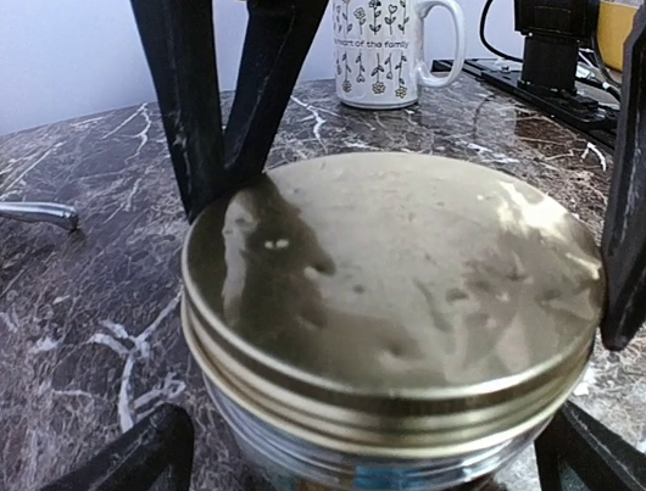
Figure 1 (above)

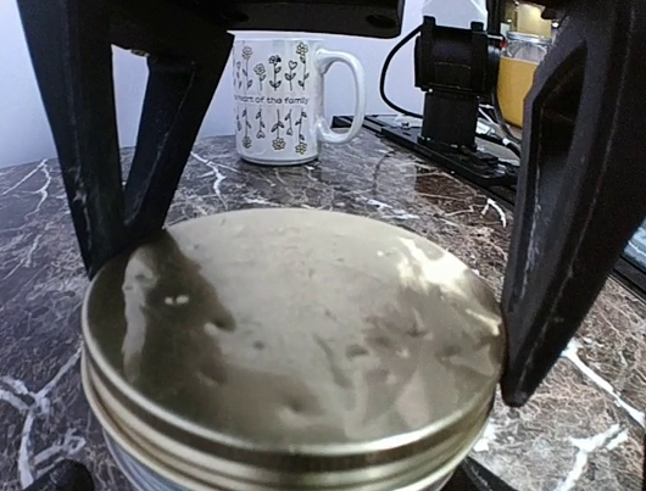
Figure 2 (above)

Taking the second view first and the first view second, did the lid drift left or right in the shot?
right
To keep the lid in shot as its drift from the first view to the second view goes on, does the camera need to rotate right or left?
left
